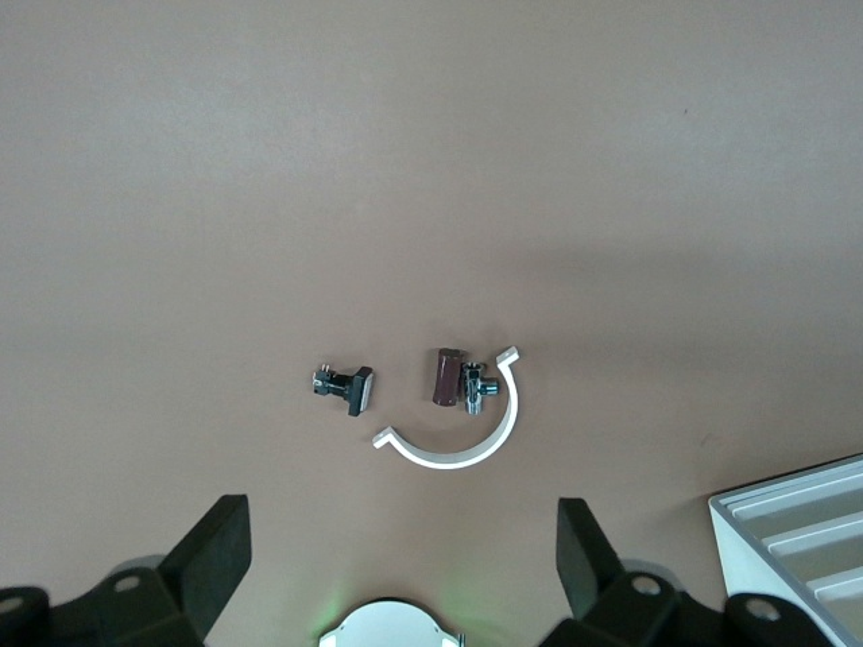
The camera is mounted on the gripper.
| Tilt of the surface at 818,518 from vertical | 14° |
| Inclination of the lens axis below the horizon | 75° |
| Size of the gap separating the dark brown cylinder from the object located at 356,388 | 69 millimeters |
